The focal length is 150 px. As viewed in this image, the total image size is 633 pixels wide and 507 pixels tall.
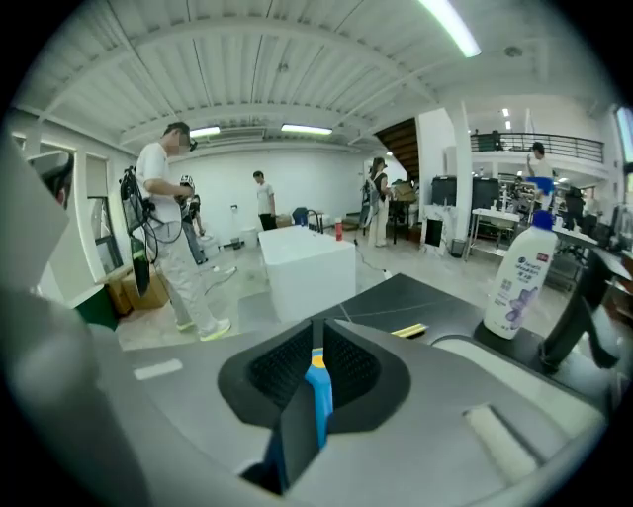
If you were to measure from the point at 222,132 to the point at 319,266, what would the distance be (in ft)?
11.953

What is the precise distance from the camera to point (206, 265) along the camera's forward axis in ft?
9.057

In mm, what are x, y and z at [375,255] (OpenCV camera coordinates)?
(990, 131, 2452)

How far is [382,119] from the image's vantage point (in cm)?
266.5

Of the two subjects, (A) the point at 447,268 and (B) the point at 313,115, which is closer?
(A) the point at 447,268

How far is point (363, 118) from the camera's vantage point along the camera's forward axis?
2.935 metres

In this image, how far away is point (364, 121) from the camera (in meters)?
2.984

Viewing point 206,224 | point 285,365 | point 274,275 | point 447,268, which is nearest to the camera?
point 285,365

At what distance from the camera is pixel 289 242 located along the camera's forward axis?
160.4 cm

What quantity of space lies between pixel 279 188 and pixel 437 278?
4.336 meters

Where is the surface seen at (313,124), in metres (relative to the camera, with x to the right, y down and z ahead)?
(-0.105, -3.069, 3.085)

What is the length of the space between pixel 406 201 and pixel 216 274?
402.0 cm

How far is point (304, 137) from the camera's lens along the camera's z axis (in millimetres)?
3892

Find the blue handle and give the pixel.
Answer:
[317,397]

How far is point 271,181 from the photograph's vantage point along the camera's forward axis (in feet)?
13.416

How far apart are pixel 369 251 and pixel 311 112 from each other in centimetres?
311.0

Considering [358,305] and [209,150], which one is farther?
[209,150]

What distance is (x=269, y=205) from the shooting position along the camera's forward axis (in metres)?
3.048
